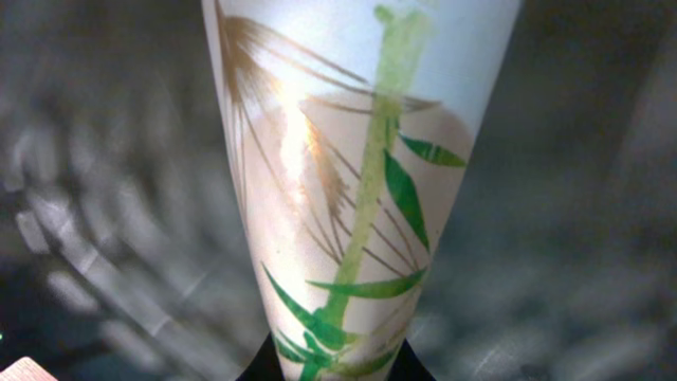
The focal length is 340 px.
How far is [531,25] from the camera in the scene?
8.4 cm

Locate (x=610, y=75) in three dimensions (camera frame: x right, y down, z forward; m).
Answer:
(0.067, -0.029, 0.084)

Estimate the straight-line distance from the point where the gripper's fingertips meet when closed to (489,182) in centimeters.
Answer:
5.6

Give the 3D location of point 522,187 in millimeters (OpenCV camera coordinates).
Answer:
(51, -1, 95)

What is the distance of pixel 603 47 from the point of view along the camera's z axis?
0.083 m

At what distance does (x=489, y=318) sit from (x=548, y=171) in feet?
0.162

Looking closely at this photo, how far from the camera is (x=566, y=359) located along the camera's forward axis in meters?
0.108

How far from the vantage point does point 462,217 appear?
0.101m

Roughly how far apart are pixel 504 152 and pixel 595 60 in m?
0.030

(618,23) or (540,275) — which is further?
(540,275)

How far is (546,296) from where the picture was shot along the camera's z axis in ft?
0.339

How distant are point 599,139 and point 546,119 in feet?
0.047

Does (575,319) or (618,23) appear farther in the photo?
(575,319)

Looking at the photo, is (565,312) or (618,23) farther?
(565,312)

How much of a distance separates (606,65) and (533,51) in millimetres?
18

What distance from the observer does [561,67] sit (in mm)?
85

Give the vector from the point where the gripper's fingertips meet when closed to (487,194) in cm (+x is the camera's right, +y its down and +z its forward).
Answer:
(4.3, -3.3, 0.3)

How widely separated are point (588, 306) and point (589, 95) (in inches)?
2.43

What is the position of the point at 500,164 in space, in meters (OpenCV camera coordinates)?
(0.045, -0.007, 0.095)

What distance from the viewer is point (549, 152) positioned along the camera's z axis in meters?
0.091

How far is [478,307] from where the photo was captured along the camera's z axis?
0.109 meters

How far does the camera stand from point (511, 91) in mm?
89
